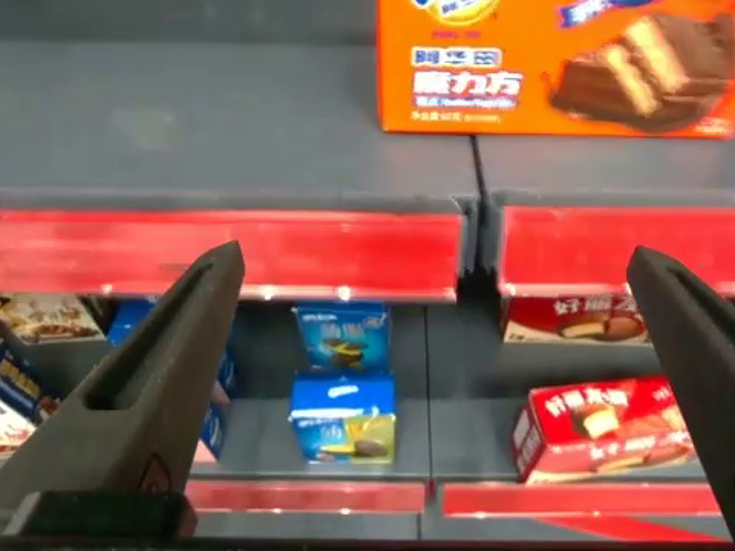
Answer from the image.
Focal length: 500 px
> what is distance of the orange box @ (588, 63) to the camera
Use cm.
Depth: 21.8 cm.
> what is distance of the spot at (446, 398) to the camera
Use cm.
Depth: 61.2 cm.
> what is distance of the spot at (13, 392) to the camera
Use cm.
Depth: 52.5 cm.
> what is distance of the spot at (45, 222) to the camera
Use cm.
Depth: 23.4 cm.
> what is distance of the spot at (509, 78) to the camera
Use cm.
Depth: 22.6 cm.
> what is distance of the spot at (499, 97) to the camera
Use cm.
Depth: 23.3 cm.
